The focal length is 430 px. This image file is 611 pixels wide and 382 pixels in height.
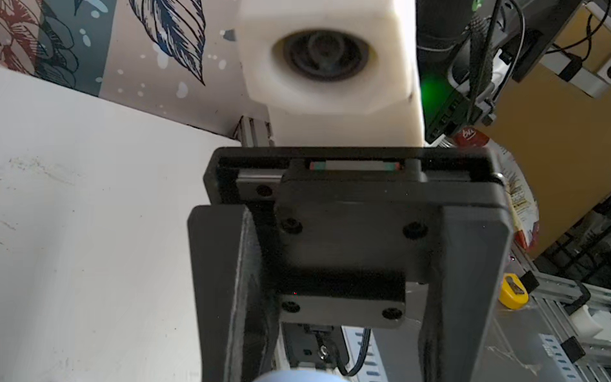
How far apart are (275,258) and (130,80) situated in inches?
22.43

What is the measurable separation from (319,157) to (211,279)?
52 mm

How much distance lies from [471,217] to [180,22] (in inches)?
22.42

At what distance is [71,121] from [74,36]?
13.4cm

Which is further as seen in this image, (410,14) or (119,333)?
(119,333)

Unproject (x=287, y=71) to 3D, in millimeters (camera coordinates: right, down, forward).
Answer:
(-4, -26, 102)

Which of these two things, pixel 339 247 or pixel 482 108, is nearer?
pixel 339 247

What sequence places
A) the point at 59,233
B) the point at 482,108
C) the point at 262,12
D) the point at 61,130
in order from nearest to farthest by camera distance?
1. the point at 262,12
2. the point at 482,108
3. the point at 59,233
4. the point at 61,130

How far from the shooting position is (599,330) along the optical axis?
2.497ft

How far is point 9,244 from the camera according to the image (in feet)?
1.27

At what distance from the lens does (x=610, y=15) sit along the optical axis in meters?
0.53

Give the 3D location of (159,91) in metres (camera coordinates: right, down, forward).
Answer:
(-0.225, -0.144, 0.668)

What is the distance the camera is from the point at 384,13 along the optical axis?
0.08 m

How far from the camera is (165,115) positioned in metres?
0.70

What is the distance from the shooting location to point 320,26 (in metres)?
0.09

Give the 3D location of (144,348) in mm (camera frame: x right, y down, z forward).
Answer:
(-142, 129, 381)

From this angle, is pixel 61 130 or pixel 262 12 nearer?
pixel 262 12

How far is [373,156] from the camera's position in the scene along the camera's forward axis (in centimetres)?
14.6

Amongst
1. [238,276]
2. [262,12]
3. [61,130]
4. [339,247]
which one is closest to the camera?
[262,12]

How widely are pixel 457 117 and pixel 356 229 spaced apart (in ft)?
0.44

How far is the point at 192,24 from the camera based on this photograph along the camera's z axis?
23.78 inches

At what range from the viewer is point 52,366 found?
337 millimetres

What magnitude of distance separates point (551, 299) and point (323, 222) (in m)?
0.79
